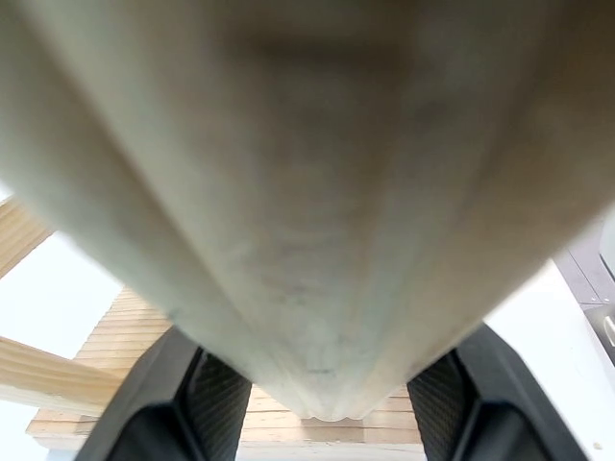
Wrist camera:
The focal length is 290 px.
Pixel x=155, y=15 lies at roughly 4.1 centimeters from the camera.
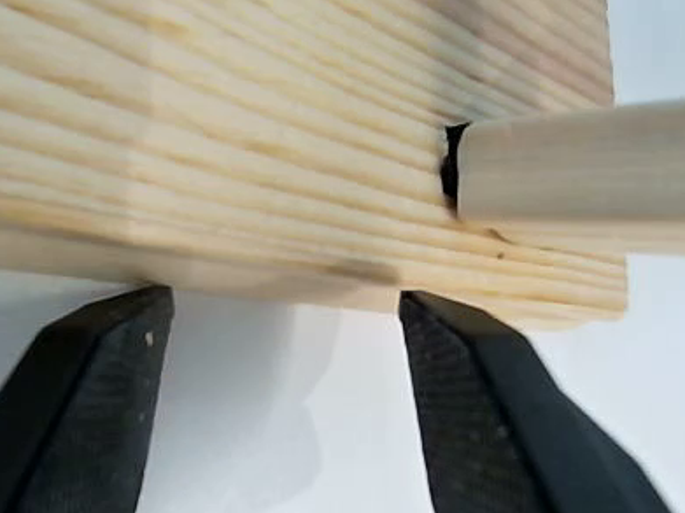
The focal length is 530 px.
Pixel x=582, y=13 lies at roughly 17.3 centimeters from the camera.
